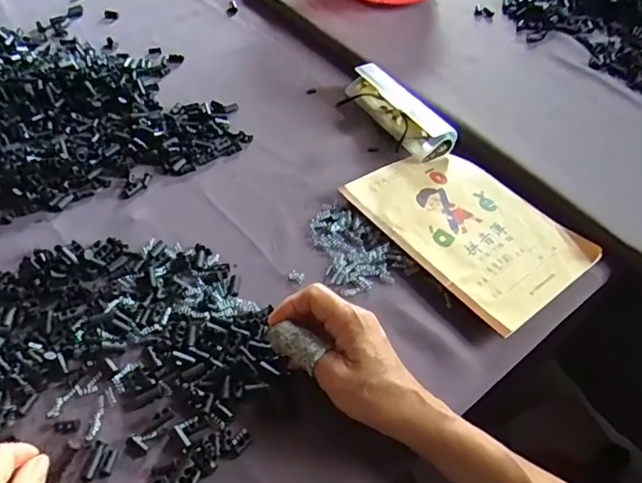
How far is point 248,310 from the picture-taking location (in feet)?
1.395

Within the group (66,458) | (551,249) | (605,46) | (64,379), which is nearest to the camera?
(66,458)

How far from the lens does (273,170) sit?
0.549 meters

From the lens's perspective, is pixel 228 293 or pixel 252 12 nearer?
pixel 228 293

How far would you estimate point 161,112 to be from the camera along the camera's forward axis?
58.6 centimetres

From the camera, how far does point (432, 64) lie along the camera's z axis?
660 mm

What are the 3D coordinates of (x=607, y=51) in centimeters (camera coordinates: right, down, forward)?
(40.7, -27.0, 73.3)

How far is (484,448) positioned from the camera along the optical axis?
0.328 m

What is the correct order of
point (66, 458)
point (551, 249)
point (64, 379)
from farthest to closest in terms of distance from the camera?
1. point (551, 249)
2. point (64, 379)
3. point (66, 458)

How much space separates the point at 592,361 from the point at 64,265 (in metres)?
0.576

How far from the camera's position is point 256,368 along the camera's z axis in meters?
0.389

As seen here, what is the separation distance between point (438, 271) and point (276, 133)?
25.1cm

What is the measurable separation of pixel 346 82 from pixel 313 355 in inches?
16.10

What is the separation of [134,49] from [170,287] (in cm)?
39.1

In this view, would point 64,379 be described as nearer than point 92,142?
Yes

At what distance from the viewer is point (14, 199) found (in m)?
0.478

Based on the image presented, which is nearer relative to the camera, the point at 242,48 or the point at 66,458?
the point at 66,458

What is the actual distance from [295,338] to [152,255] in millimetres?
167

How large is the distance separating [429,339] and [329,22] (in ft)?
1.672

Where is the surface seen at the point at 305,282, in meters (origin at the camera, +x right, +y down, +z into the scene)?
(-0.014, 0.036, 0.451)

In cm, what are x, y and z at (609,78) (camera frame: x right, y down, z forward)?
(37.4, -21.1, 66.7)

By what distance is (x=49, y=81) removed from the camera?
0.568 metres

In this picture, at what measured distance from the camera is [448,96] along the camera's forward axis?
0.654m
